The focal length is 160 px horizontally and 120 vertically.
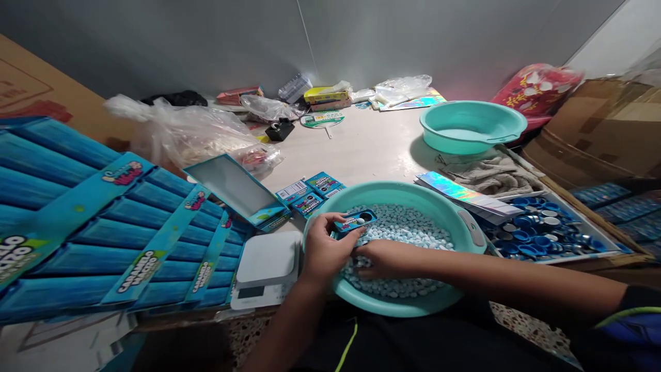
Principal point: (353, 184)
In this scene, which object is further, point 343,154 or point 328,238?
point 343,154

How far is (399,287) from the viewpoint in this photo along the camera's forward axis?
0.280 m

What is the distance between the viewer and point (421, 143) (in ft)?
2.062

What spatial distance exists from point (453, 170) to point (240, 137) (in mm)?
794

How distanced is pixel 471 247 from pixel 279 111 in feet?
3.215

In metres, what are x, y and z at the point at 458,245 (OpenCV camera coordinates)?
(0.204, 0.156, 0.319)

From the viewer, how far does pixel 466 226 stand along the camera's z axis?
0.309 metres

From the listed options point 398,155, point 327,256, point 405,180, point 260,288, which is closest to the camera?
point 327,256

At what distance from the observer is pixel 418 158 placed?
58.7 cm

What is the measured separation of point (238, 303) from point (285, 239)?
173 mm

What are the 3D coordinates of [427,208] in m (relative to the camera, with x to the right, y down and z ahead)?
(0.180, 0.075, 0.395)

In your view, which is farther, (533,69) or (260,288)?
(533,69)

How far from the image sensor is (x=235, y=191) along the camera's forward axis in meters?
0.399

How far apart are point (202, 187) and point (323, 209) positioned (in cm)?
23.3

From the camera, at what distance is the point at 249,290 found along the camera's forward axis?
0.349 m

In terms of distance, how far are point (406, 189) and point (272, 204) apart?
351 mm

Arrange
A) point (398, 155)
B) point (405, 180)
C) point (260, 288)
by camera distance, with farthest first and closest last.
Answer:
point (398, 155), point (405, 180), point (260, 288)

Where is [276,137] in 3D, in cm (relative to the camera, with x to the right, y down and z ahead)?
(-34.2, -27.4, 73.2)

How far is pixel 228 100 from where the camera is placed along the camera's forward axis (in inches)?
33.26

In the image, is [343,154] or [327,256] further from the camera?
[343,154]

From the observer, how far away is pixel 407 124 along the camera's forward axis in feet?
2.448

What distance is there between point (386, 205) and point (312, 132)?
59.0 centimetres

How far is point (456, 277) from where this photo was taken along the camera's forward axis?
8.90 inches
